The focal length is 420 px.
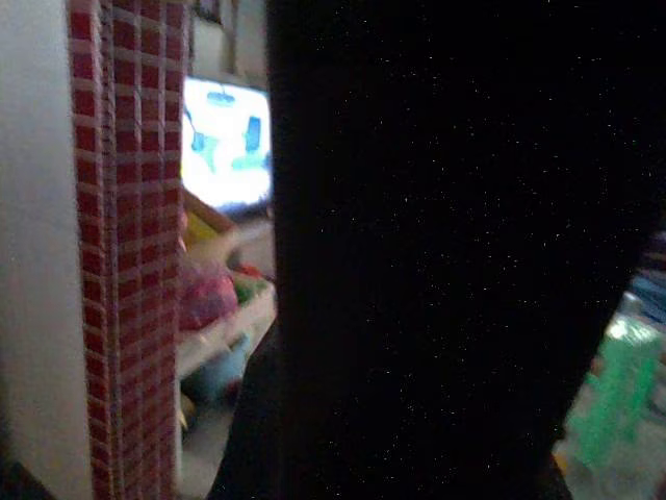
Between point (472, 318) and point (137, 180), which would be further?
point (137, 180)

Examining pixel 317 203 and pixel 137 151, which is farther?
pixel 137 151

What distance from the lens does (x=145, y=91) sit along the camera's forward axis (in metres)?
0.638

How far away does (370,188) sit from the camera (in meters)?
0.055

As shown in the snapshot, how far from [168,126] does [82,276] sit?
280 mm

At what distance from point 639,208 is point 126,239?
719mm

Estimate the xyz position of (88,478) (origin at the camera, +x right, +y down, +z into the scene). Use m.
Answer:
(-0.492, 0.471, 0.874)

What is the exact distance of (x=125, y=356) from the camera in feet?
2.427

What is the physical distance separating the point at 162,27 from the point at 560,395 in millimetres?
737

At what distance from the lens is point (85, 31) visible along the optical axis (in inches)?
21.68

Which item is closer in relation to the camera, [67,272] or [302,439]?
[302,439]

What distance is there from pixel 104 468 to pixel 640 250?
974 millimetres

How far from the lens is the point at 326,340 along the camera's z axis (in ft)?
0.199

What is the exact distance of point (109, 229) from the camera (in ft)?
2.106

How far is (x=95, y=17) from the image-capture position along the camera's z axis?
21.40 inches

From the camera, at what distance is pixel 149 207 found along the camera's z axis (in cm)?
70.4

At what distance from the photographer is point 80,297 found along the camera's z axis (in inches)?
28.03

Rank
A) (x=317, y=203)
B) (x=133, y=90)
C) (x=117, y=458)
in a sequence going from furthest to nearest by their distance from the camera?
1. (x=117, y=458)
2. (x=133, y=90)
3. (x=317, y=203)

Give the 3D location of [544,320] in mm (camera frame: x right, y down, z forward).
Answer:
(30, 10, 59)

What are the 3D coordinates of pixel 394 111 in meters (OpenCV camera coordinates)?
(0.008, -0.017, 0.053)

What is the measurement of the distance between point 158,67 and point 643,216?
2.372 ft

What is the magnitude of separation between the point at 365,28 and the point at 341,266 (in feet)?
0.096

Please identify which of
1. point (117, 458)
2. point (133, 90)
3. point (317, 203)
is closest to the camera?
point (317, 203)
